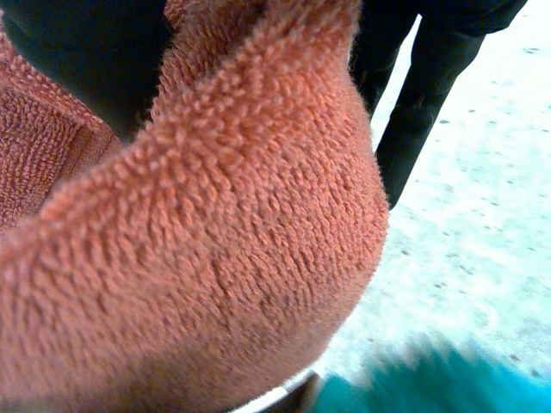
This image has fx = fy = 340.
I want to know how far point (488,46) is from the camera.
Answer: 49.7 centimetres.
